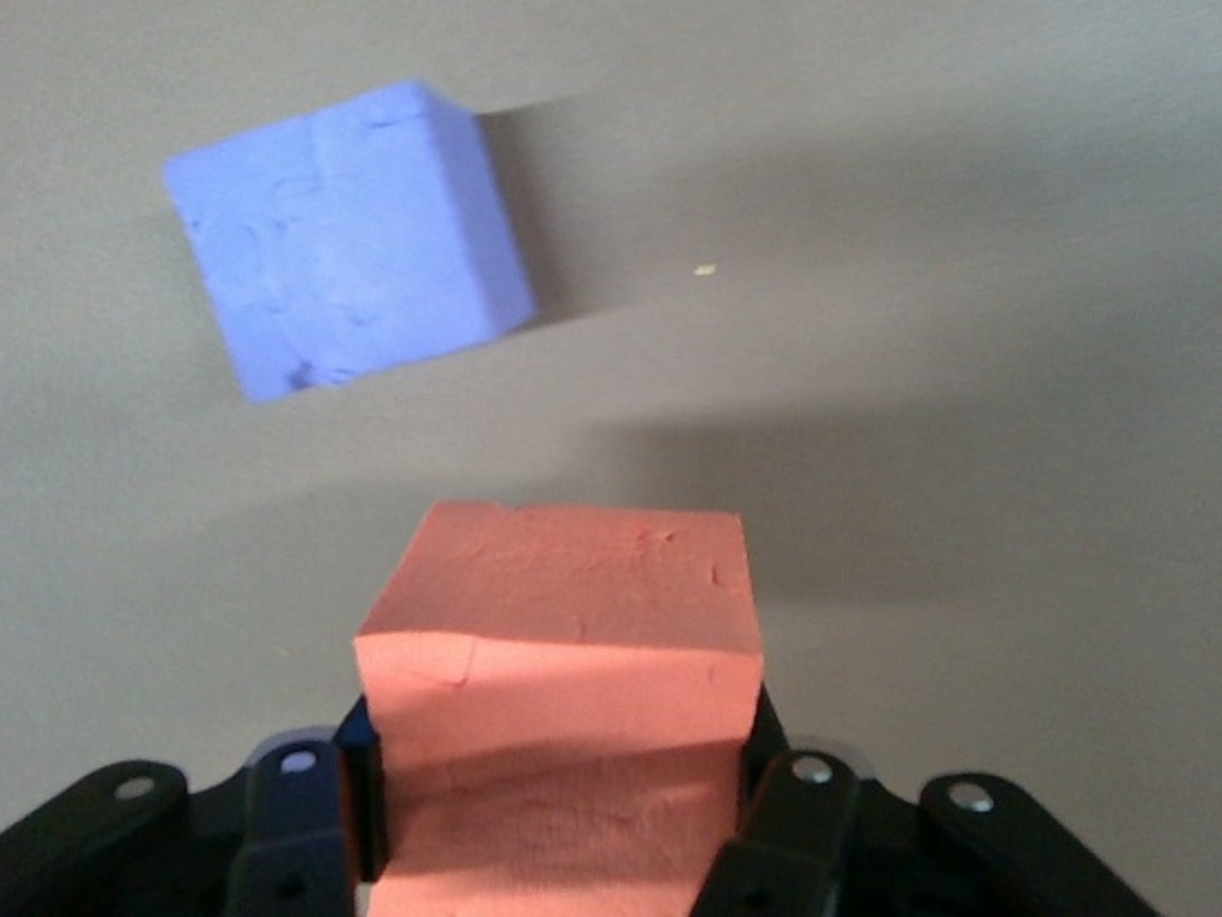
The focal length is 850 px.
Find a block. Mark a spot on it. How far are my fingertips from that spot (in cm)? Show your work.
Where the fingertips would meet: pixel (573, 720), depth ≈ 16.4 cm
Block: pixel (348, 229), depth ≈ 18.7 cm
Ahead = object depth − fingertip depth = 18.7 − 16.4 = 2.3 cm
Right of the fingertips ≈ -5.1 cm
Down from the fingertips ≈ -9.9 cm
Distance = √(ahead² + right² + down²) = √(2.3² + (-5.1)² + (-9.9)²) = 11.4 cm
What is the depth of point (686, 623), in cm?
13.6
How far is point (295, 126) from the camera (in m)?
0.183
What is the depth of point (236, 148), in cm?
18.4
